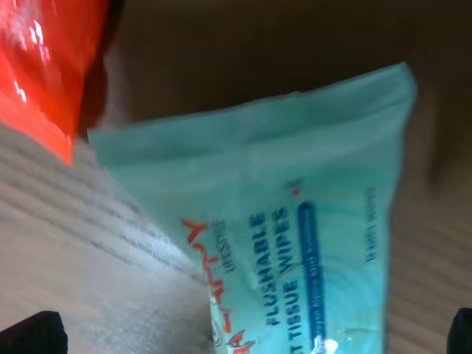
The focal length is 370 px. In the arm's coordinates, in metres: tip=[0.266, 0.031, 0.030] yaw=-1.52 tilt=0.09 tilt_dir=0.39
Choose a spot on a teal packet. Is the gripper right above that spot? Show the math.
Teal packet: at (262, 179)
Going straight down, the gripper lands at: (234, 328)
Offset right in the image ≈ 0.006 m
Offset up in the image ≈ 0.039 m
Image right, in the arm's axes = (cos(yaw), sin(yaw)) = (cos(-1.52), sin(-1.52)) = (0.051, -0.999)
Image up, in the arm's axes = (-sin(yaw), cos(yaw)) = (0.999, 0.051)
Move = offset right × image right + offset up × image up = 0.006 × (0.051, -0.999) + 0.039 × (0.999, 0.051) = (0.039, -0.004) m
Goal = tip + move = (0.266, 0.031) + (0.039, -0.004) = (0.305, 0.027) m
Distance to move = √(0.039² + (-0.004)²) = 0.039 m
Lined up (within 0.02 m)? 0.039 ≥ 0.02, so no
